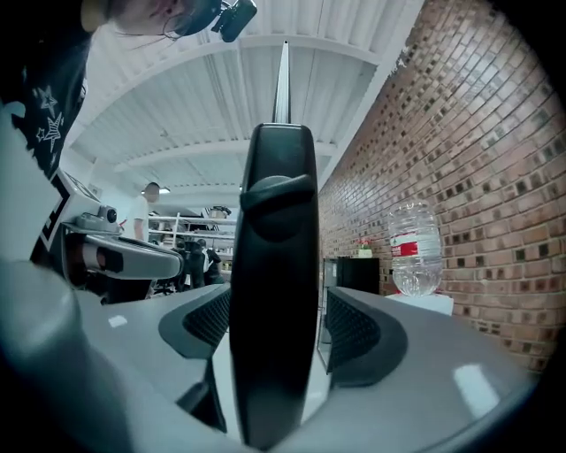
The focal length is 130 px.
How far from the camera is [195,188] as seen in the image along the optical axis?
2703 millimetres

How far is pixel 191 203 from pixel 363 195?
3442 millimetres

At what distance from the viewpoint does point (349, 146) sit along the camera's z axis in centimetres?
123.0

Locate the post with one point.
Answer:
(275, 222)

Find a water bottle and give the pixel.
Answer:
(414, 248)

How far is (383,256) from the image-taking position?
2.665ft

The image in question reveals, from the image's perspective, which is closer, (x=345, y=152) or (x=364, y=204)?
(x=364, y=204)

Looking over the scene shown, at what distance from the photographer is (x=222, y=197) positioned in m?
2.889

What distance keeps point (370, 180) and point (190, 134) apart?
86.82 inches

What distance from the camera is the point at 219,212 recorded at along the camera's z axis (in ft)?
8.461

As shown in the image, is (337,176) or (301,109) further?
(337,176)

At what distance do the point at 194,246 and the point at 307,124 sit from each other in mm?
2042

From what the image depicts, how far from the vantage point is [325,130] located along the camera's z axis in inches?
56.87

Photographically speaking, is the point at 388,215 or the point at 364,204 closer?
the point at 388,215

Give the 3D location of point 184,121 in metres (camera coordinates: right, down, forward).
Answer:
(-1.239, -1.269, 1.201)

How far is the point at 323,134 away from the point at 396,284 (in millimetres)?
1776

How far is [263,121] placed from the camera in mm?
1366

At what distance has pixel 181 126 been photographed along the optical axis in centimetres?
125.2

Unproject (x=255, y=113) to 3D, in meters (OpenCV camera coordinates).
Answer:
(-0.321, -1.244, 1.256)
